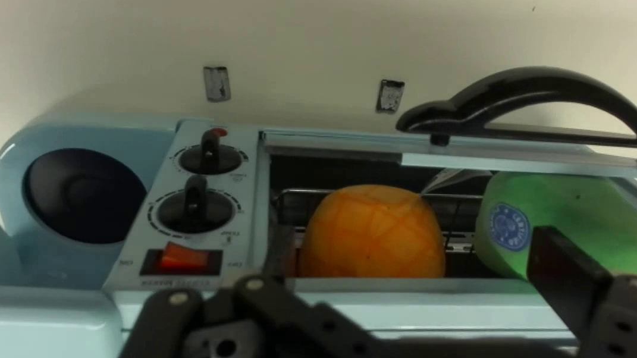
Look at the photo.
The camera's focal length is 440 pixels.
What depth would a depth sensor at the camera report for the spot at pixel 156,223? Measure in millimetres. Answer in a sentence.
=> I'd say 203 mm.
Not the pixel distance, the real one: how far is the spot at pixel 285,313 from the spot at pixel 543,79? Measure in millimetres. Tell me briefly.
=> 148 mm
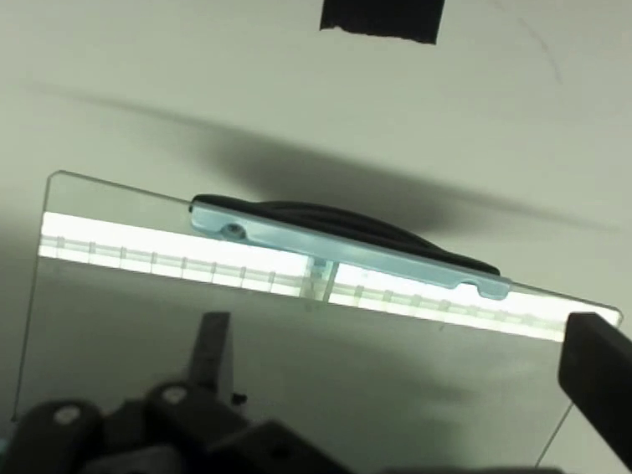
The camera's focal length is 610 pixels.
What depth would a depth sensor at the camera report for the spot at pixel 514,33? Measure in millimetres. Answer in a sentence.
=> I'd say 269 mm.
Not the pixel distance, the real one: how far is the spot at pixel 514,33 from the spot at pixel 447,373? Measure in millimetres. Tell me briefly.
=> 172 mm
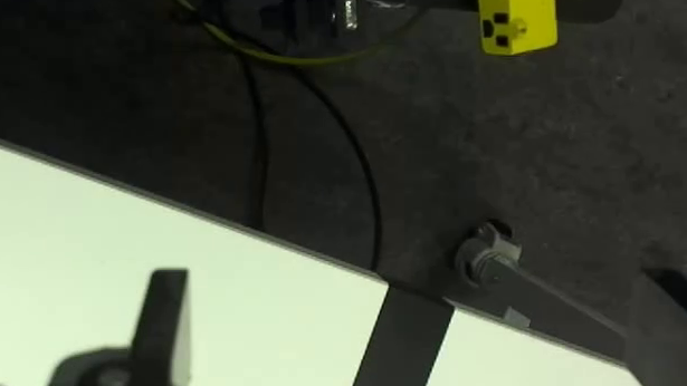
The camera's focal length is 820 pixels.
What depth would a depth sensor at the camera report for the spot at pixel 521,166? Measure in millimetres. Answer in a sentence.
=> I'd say 1430 mm.
Not the pixel distance, the real one: how far is the spot at pixel 316,134 from the spot at pixel 308,380? Measure in millimetres. Tell me briefly.
=> 822 mm
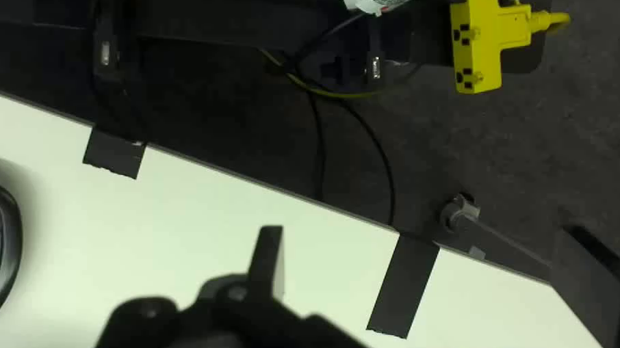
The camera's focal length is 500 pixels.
What depth would a depth sensor at the camera report for the spot at pixel 118,267? Measure in millimetres. Answer in a sentence.
=> I'd say 499 mm.
Not the pixel distance, the real one: how far is the spot at pixel 222,289 from the spot at pixel 81,300? Measure in millimetres. Tell me briefly.
=> 446 mm
